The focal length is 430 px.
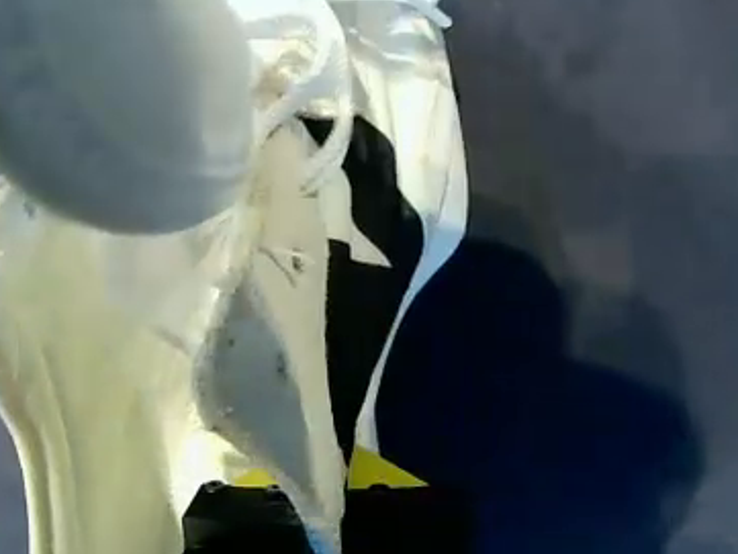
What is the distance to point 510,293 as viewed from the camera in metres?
0.159

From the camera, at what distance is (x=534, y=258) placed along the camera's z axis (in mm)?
157

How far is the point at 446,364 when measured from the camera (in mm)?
162

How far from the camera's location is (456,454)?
0.161 m

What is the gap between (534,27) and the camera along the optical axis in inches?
6.18

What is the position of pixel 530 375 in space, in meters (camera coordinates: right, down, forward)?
(0.063, 0.038, 0.157)

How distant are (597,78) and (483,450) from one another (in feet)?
0.535

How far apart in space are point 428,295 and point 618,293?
0.256ft

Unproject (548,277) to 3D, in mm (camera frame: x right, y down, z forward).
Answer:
(70, 0, 156)

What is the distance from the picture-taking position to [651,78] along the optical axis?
0.148m

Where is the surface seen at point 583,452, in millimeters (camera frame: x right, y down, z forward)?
(90, 72, 152)

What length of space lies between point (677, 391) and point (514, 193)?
112 millimetres

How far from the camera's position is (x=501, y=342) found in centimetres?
15.9

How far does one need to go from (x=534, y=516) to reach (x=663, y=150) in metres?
0.165

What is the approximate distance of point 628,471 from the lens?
148 mm

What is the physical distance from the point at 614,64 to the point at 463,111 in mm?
77

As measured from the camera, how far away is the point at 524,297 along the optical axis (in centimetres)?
15.8

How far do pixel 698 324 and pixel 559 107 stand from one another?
0.109 m
